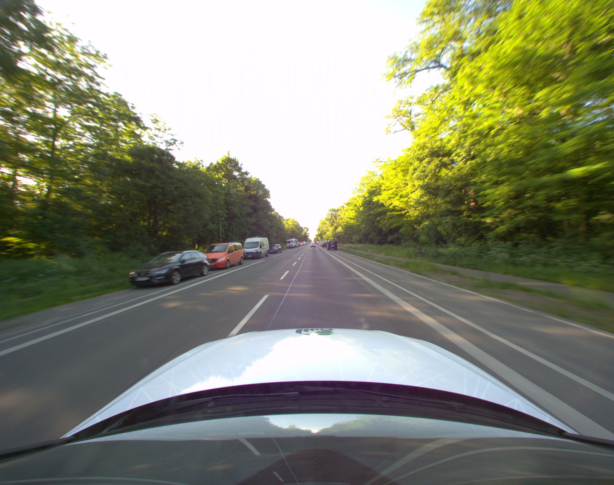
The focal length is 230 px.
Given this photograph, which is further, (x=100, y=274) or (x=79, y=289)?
(x=100, y=274)

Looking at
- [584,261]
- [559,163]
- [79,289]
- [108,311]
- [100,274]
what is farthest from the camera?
[100,274]

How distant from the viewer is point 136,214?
2027 centimetres

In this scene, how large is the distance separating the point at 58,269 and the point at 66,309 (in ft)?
24.3

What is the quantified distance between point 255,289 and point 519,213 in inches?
627

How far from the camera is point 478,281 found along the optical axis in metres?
8.24

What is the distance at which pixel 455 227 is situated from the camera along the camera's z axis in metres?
16.4

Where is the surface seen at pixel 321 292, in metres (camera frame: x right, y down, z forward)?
(0.31, 1.54, 7.00)

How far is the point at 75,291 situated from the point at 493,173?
17307 millimetres

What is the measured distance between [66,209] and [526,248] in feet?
87.8

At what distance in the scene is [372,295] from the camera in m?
6.48

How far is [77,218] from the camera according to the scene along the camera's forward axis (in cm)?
1454

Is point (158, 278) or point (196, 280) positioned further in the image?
point (196, 280)

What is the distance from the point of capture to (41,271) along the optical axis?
10.9 metres

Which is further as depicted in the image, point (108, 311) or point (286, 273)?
point (286, 273)

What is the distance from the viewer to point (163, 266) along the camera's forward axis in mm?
9742

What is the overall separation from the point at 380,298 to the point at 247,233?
36958 millimetres

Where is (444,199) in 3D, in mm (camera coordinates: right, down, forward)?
(10877, -3390, 18742)

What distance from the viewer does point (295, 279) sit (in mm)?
9656

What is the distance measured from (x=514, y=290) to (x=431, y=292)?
2.88m

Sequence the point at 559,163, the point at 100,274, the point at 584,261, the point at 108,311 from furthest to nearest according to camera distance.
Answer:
the point at 100,274 > the point at 559,163 > the point at 584,261 > the point at 108,311

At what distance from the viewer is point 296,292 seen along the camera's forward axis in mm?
7163

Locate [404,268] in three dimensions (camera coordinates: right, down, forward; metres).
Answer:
(5.31, 1.57, 13.14)
